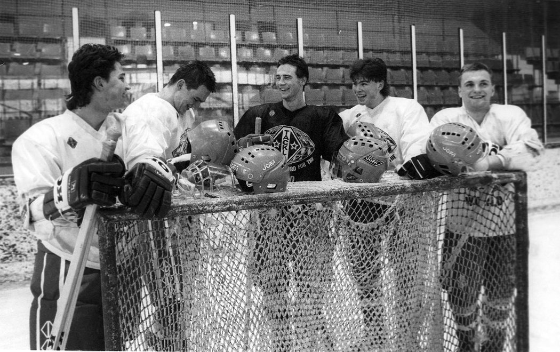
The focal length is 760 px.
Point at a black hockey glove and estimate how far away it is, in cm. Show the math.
Pixel: (85, 186)
Opposite edges: (42, 208), (124, 167)
Apparent size = √((124 - 42)² + (208 - 167)²) = 92 px
Real size ≈ 35.0 cm
Distance from the camera = focal length × real size / apparent size = 760 × 35.0 / 92 = 289.1 cm
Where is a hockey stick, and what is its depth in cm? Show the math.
Pixel: (80, 254)
Opposite edges: (55, 348), (113, 116)
Apparent size = √((113 - 55)² + (348 - 116)²) = 239 px
Real size ≈ 95.5 cm
Distance from the camera = focal length × real size / apparent size = 760 × 95.5 / 239 = 303.7 cm
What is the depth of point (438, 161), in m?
3.759
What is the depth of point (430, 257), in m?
3.839
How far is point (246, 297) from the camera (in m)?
3.385
